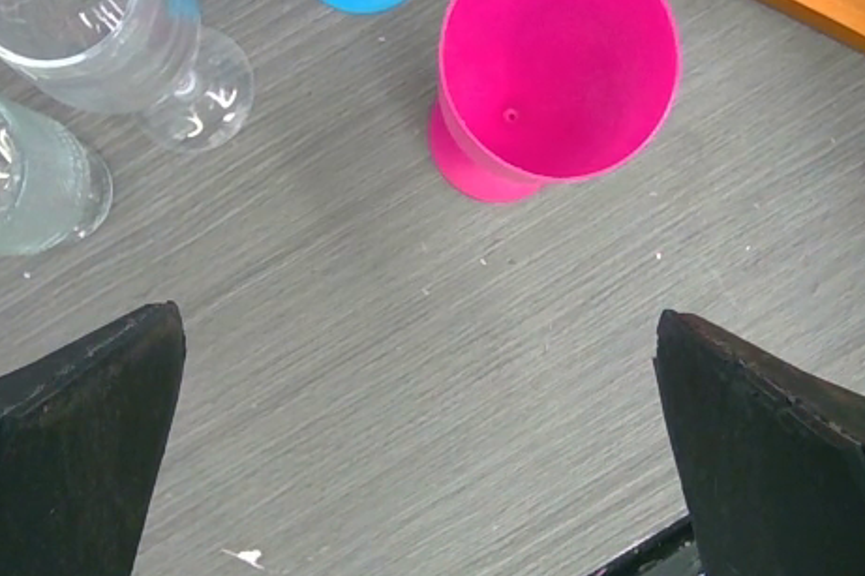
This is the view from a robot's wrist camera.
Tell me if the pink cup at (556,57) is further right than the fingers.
yes

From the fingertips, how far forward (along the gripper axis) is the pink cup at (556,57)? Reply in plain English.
The gripper's remaining advance to be level with the pink cup at (556,57) is 19.8 cm.

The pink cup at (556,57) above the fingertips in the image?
Yes.

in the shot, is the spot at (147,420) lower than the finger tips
Yes.

